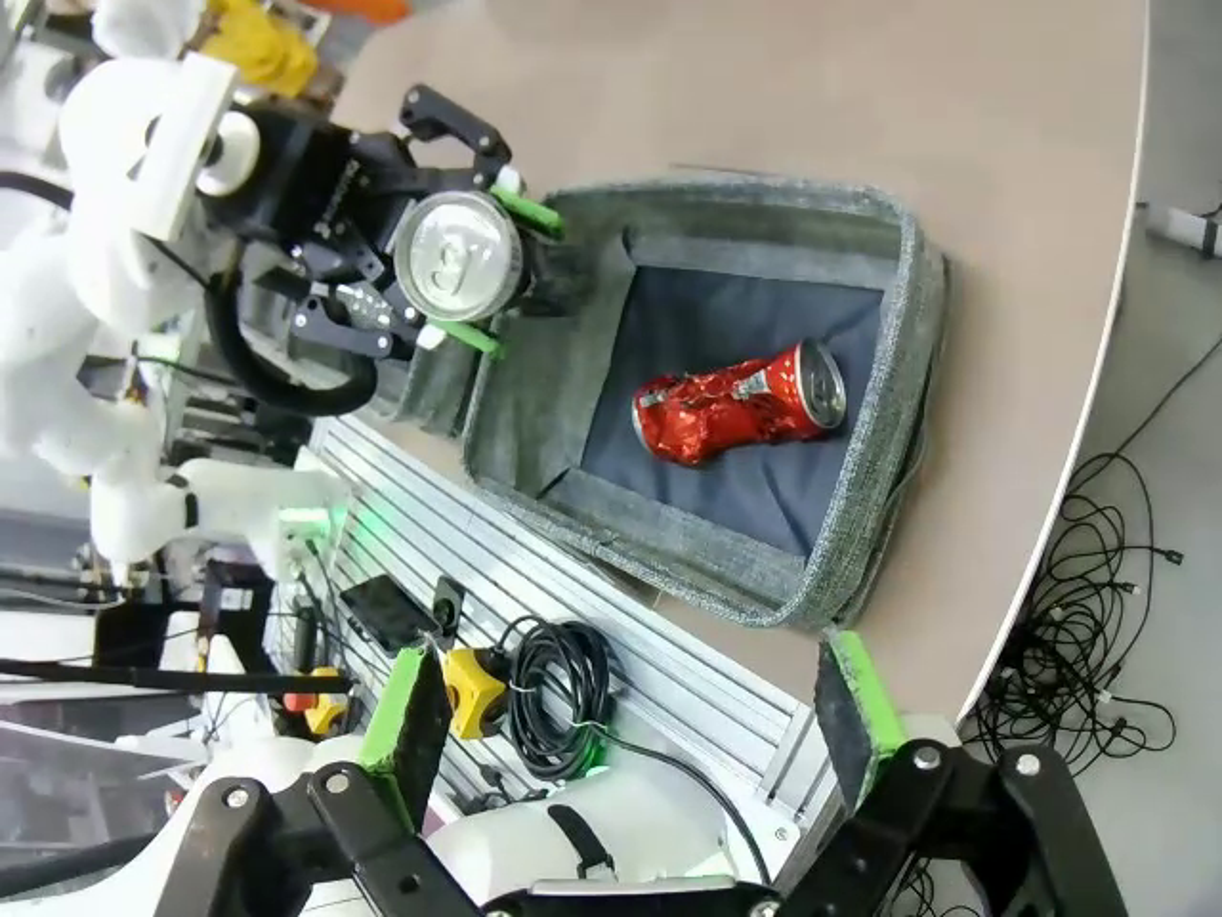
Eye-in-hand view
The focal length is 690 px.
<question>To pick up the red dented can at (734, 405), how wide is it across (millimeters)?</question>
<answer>48 mm</answer>
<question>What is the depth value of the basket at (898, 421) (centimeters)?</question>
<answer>32 cm</answer>
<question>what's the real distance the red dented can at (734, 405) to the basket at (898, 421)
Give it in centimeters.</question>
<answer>11 cm</answer>
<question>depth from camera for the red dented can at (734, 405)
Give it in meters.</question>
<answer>0.40 m</answer>
